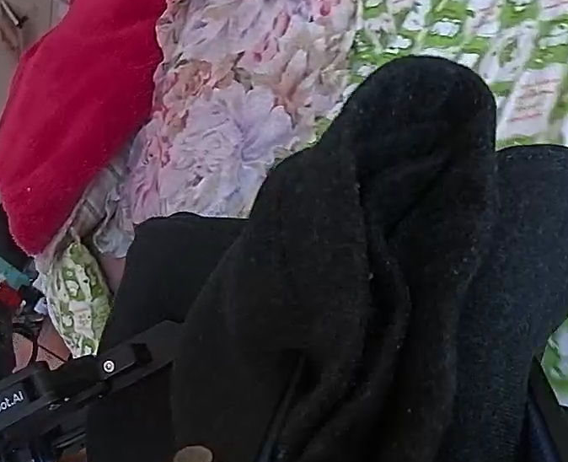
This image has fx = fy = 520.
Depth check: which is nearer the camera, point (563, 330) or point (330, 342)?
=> Point (330, 342)
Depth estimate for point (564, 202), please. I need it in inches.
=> Approx. 4.3 inches
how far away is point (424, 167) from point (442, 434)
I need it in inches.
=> Approx. 2.1 inches
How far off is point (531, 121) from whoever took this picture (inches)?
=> Approx. 10.9 inches
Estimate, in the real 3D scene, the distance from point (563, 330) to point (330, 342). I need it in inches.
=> Approx. 5.7 inches
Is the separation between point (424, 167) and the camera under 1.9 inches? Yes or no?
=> No
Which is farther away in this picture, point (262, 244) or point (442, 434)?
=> Point (262, 244)
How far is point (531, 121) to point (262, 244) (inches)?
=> Approx. 8.9 inches
